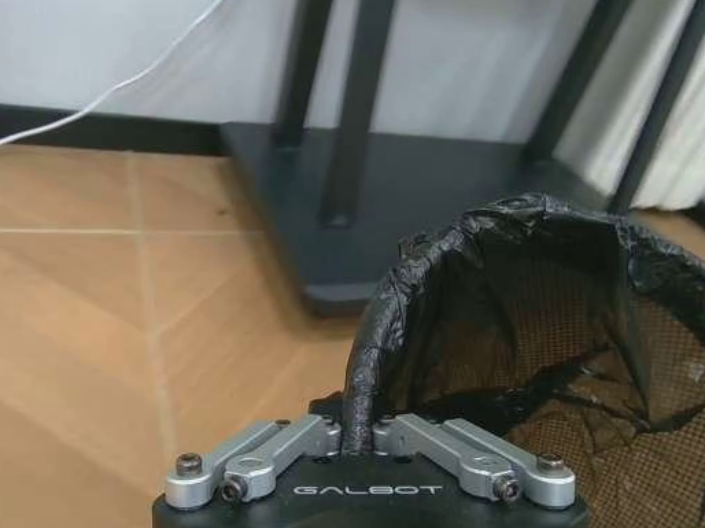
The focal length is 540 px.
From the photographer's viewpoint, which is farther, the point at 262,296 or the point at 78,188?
the point at 78,188

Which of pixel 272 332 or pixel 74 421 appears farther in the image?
pixel 272 332

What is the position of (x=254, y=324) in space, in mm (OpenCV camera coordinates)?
(-118, 73, 639)

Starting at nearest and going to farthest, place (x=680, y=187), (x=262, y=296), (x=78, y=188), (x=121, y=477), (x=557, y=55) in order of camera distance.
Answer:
(x=121, y=477)
(x=262, y=296)
(x=78, y=188)
(x=557, y=55)
(x=680, y=187)

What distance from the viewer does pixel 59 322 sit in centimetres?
55.6

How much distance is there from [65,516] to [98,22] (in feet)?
2.165

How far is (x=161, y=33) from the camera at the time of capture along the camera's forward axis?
2.604 feet

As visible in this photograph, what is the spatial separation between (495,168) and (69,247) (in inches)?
28.78

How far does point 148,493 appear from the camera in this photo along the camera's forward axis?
437mm

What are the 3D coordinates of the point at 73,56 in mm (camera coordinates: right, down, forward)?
(-406, -301, 769)

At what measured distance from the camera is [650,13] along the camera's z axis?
0.968 metres

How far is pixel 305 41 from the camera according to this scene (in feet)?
2.436

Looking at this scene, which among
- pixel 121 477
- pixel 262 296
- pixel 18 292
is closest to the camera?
pixel 121 477

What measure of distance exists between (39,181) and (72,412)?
418 millimetres

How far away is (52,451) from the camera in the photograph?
17.40 inches

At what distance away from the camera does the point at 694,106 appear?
1085mm

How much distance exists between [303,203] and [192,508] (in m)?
0.612

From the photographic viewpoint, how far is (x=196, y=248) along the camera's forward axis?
72.5 cm

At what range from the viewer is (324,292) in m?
0.589

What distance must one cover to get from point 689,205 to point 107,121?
4.066 ft

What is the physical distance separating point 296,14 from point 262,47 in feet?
0.459

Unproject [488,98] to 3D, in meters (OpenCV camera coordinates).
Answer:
(0.267, -0.325, 1.090)

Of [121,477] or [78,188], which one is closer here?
[121,477]
